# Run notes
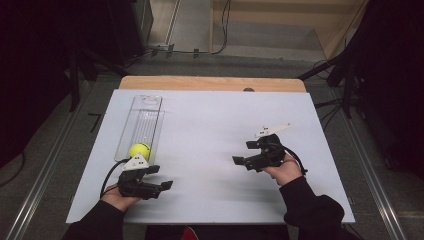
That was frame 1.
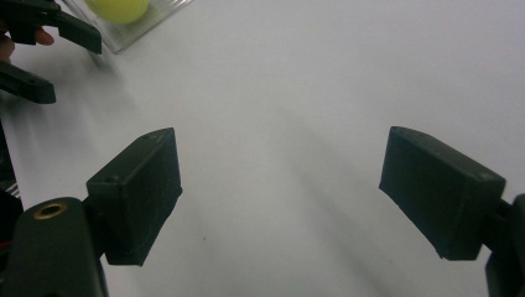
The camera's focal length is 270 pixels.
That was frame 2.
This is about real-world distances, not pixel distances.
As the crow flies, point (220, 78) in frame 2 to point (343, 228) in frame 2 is 16.0 cm.
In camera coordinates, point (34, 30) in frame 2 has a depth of 25.0 cm.
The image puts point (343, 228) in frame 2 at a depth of 15.7 cm.
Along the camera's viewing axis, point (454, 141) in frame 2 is 16.3 cm out.
